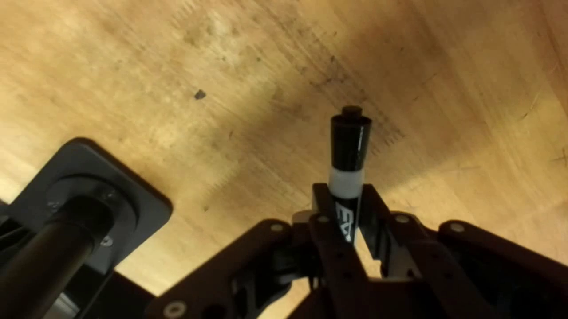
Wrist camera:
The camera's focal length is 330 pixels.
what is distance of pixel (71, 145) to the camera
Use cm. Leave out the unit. 18.9
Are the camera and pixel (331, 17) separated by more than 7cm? Yes.
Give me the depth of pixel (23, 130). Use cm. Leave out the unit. 19.2
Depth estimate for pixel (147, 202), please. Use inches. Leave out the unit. 8.2
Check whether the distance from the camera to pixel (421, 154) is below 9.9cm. No.
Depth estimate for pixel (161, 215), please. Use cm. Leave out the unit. 21.2
